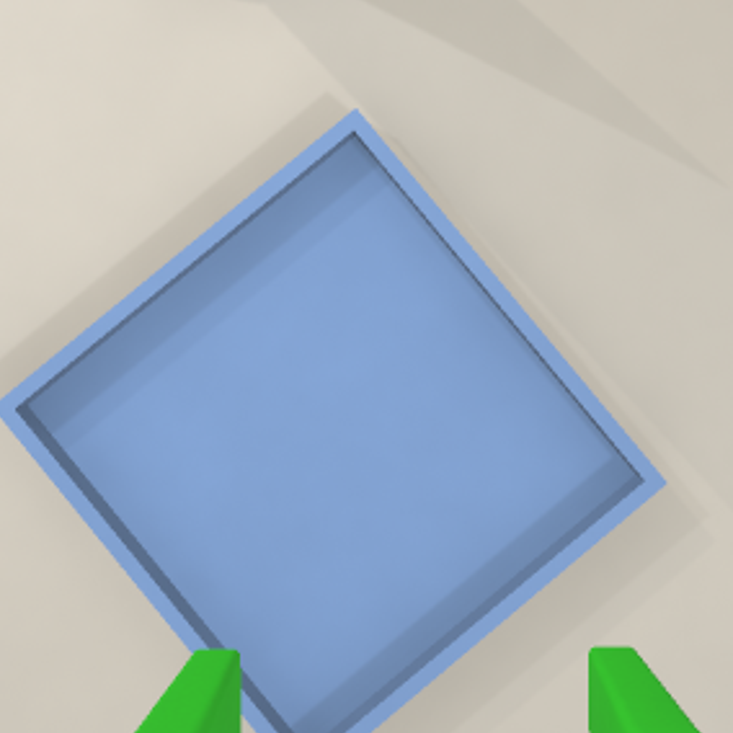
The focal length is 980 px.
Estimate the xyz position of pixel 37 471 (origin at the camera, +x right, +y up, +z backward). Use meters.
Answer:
(-0.131, -0.040, -0.398)

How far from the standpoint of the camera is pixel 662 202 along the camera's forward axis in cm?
38.7

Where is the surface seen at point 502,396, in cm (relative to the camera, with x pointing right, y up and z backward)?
(5.4, -1.1, -39.0)

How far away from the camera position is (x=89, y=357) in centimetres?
39.1

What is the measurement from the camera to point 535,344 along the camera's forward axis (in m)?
0.374

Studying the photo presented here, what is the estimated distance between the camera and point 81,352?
0.377 metres

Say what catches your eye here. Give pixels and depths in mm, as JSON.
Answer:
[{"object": "tray", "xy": [329, 445], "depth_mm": 392}]

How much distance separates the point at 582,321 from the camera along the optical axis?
0.390 m

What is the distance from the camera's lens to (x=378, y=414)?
1.283 feet

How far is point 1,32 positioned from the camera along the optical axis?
15.20 inches

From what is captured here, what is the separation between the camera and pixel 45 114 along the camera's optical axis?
388 mm
